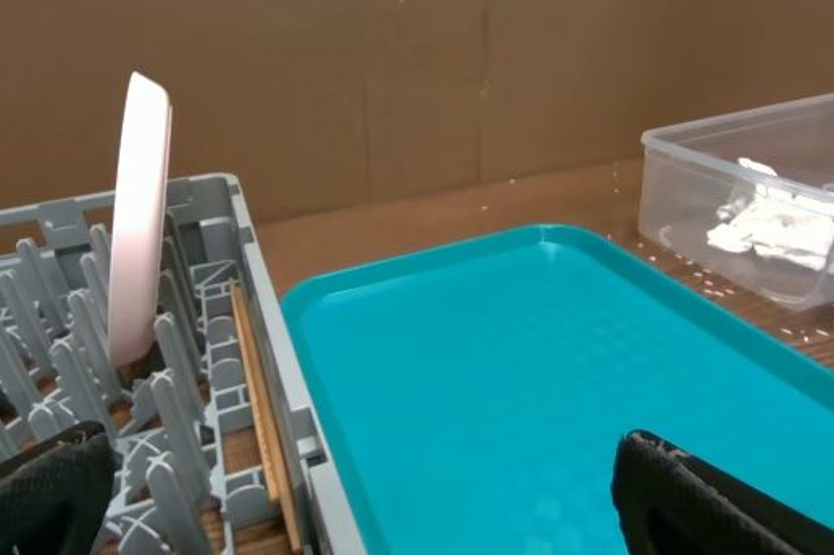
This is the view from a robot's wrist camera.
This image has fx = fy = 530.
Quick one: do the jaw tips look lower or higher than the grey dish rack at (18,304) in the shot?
Lower

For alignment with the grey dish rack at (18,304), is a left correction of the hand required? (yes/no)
Yes

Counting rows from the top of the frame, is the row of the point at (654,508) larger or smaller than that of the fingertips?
Larger

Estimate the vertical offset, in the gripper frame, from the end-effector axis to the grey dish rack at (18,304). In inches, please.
Down 4.3 in

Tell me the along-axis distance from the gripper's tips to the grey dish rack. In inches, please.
Approximately 9.3 in

